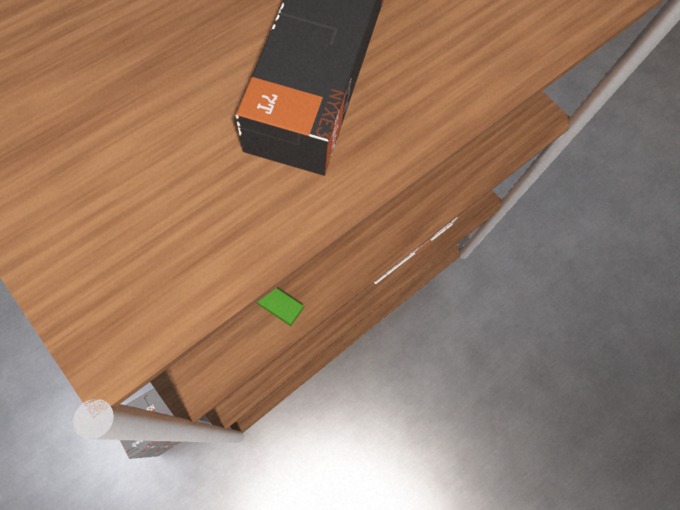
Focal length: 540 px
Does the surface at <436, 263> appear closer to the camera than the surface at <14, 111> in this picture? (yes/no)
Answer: no
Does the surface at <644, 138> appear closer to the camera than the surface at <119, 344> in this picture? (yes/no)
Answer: no
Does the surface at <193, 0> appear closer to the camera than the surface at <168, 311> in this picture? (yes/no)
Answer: no
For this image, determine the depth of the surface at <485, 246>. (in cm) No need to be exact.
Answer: about 100 cm
